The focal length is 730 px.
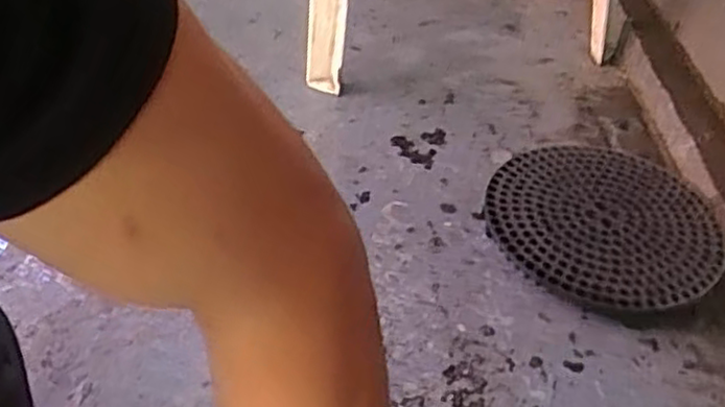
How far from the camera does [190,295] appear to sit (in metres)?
0.240

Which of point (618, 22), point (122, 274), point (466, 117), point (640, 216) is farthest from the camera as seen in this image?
point (618, 22)

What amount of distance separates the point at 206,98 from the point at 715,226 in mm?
740

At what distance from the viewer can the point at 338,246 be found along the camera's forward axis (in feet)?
0.954

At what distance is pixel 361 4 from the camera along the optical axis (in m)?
1.254

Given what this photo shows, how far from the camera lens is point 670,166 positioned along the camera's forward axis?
92.6 cm

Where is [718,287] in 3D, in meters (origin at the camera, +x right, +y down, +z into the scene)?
(0.379, 0.090, 0.780)

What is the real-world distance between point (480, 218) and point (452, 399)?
0.251m

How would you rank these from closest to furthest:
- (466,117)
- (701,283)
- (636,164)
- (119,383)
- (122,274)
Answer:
1. (122,274)
2. (119,383)
3. (701,283)
4. (636,164)
5. (466,117)

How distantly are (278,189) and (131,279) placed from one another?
0.196 ft

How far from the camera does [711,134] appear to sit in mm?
921

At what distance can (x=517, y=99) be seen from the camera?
3.449 feet

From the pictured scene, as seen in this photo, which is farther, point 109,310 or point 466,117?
point 466,117

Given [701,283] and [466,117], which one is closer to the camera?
[701,283]

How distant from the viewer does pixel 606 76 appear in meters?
1.094

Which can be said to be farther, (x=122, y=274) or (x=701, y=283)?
(x=701, y=283)

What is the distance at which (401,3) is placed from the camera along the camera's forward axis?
48.86 inches

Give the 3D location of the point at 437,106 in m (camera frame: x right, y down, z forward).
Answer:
(0.104, -0.135, 1.018)

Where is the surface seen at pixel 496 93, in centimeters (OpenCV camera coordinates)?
(19.6, -16.1, 106.4)

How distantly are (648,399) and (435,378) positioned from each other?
20.0cm

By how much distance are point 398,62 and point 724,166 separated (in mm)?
480

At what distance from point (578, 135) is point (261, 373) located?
83.1cm

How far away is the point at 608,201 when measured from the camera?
0.837m
